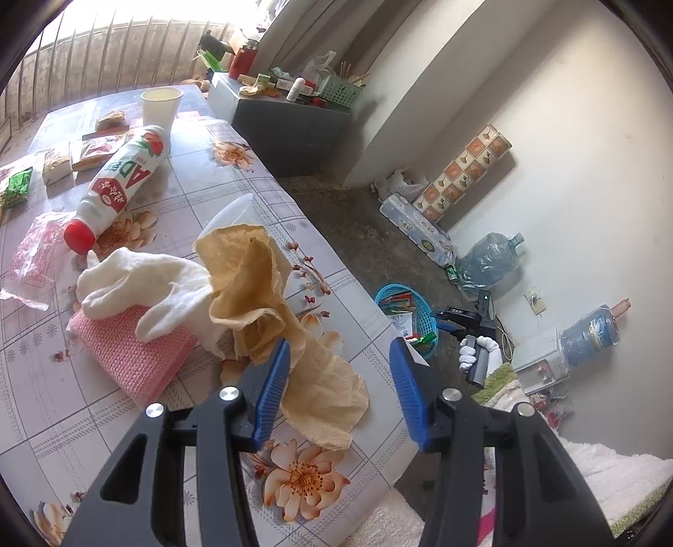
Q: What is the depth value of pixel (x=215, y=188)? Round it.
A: 32 centimeters
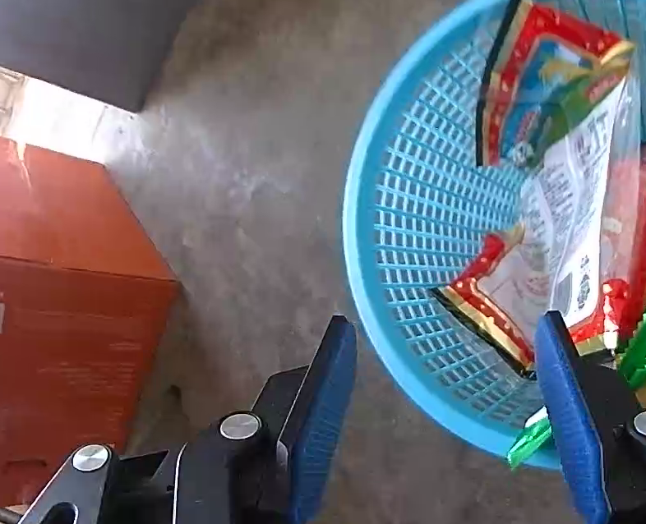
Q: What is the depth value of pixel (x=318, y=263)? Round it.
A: 62 centimeters
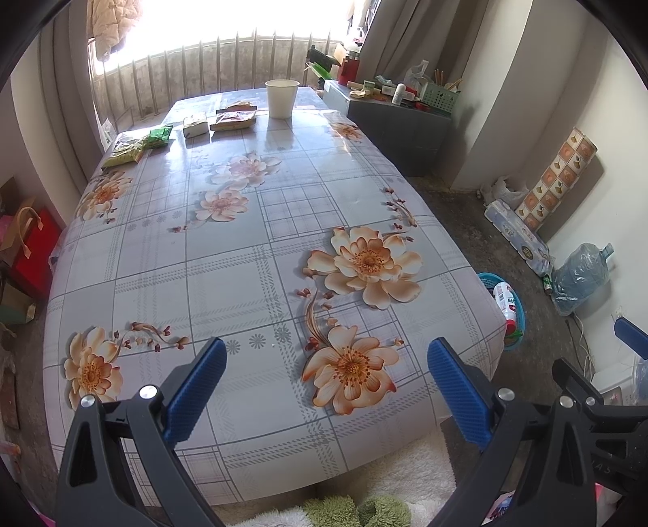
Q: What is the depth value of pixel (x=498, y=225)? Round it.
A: 113 centimeters
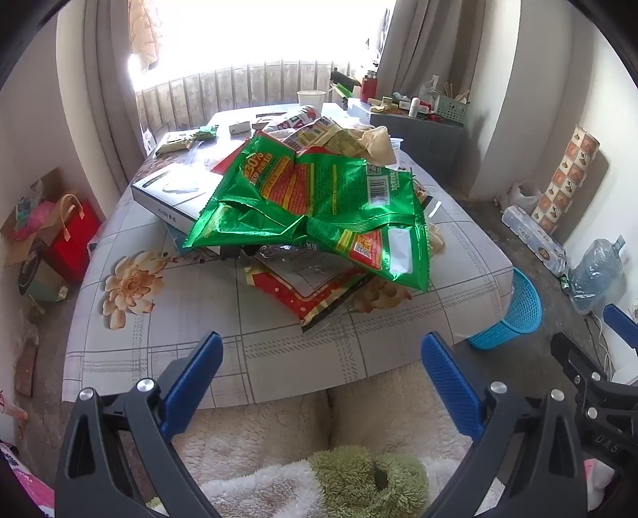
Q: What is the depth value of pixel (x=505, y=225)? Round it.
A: 111 centimeters
